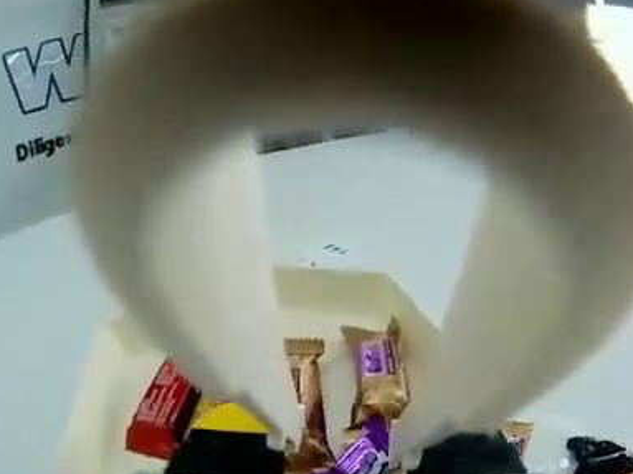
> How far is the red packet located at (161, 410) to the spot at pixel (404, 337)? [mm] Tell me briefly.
Close to 133 millimetres.
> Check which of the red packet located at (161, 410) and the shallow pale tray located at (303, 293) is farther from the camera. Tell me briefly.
The shallow pale tray is further.
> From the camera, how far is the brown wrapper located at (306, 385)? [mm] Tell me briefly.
Estimated at 156 millimetres.
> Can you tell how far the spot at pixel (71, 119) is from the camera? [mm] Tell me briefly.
Looks like 1706 millimetres.
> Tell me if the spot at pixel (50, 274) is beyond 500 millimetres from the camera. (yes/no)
no
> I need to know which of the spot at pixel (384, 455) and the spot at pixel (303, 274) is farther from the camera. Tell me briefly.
The spot at pixel (303, 274).
